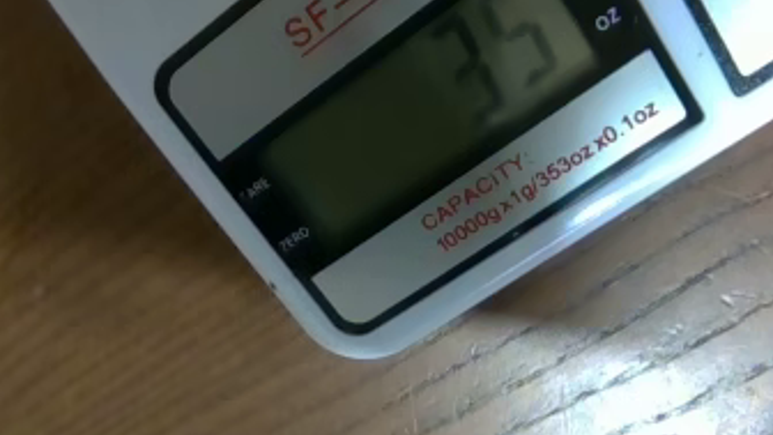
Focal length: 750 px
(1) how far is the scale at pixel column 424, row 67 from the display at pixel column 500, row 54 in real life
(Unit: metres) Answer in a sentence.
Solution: The 3D distance between the display at pixel column 500, row 54 and the scale at pixel column 424, row 67 comes to 0.01 m.
